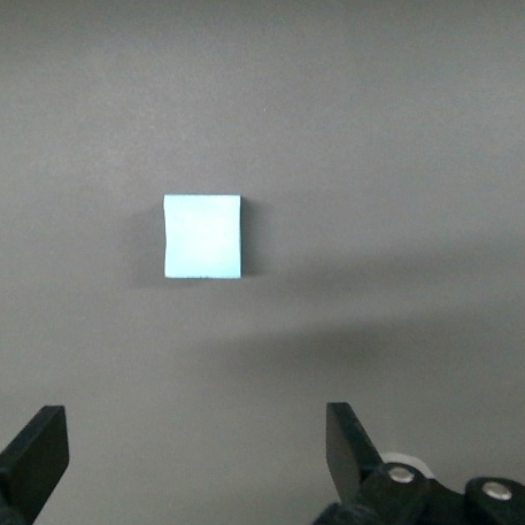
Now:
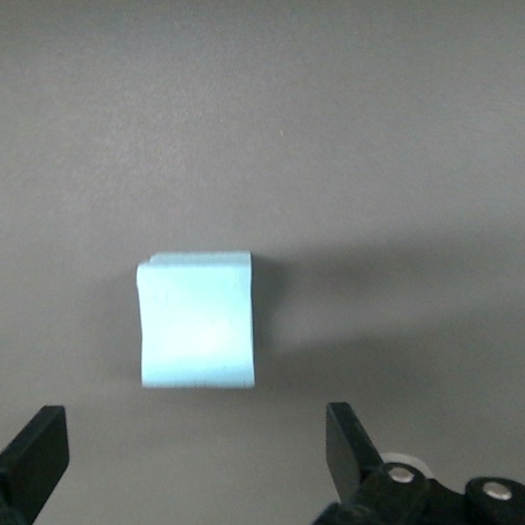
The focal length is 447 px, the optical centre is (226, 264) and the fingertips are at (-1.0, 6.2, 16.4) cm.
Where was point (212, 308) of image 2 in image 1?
[213, 226]
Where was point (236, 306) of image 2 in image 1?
[229, 223]
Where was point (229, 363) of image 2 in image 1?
[223, 264]
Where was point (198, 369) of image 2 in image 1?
[202, 267]
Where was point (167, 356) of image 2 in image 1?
[182, 259]
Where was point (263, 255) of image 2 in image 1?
[250, 198]
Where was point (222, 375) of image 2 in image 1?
[218, 272]
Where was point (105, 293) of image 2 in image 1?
[134, 223]
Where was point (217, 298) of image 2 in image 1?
[217, 221]
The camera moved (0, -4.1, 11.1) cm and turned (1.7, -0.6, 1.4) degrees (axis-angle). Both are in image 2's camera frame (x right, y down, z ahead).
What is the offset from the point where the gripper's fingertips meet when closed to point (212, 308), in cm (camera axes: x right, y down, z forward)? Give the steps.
Same point in image 1: (213, 226)
Lens distortion: small
Without the rotation = (213, 226) rotated by (-1.7, 0.6, -1.4) degrees = (217, 240)
Disparity in y = 240 - 308 = -68 px
Pixels from centre = 240 - 264 = -24 px
Depth = (focal length * move down - pixels from centre * move ahead) / disparity = (447 * (-4.1) - (-24) * 11.1) / (-68) = (-1832.7 - (-266.4)) / (-68) = -1566.3 / (-68) = 23.0 cm
Right of the camera = (x - centre x) * depth / focal length = (212 - 226) * 23.0 / 447 = -0.7 cm
Down from the camera = (y - centre y) * depth / focal length = (308 - 264) * 23.0 / 447 = 2.3 cm
From the fingertips = (right, down, depth) - fingertips = (-0.7, 2.3, 23.0) - (-1.0, 6.2, 16.4) = (0.3, -3.9, 6.6) cm
Between the fingers? no
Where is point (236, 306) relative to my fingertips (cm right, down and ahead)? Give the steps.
Same point in image 1: (229, 223)
Lens distortion: small
Without the rotation = (229, 223) rotated by (-1.7, 0.6, -1.4) degrees = (233, 236)
Disparity in y = 236 - 306 = -70 px
Pixels from centre = 236 - 264 = -28 px
Depth = (focal length * move down - pixels from centre * move ahead) / disparity = (447 * (-4.1) - (-28) * 11.1) / (-70) = (-1832.7 - (-310.8)) / (-70) = -1521.9 / (-70) = 21.7 cm
Right of the camera = (x - centre x) * depth / focal length = (236 - 226) * 21.7 / 447 = 0.5 cm
Down from the camera = (y - centre y) * depth / focal length = (306 - 264) * 21.7 / 447 = 2.0 cm
From the fingertips = (right, down, depth) - fingertips = (0.5, 2.0, 21.7) - (-1.0, 6.2, 16.4) = (1.5, -4.2, 5.3) cm
Between the fingers? no
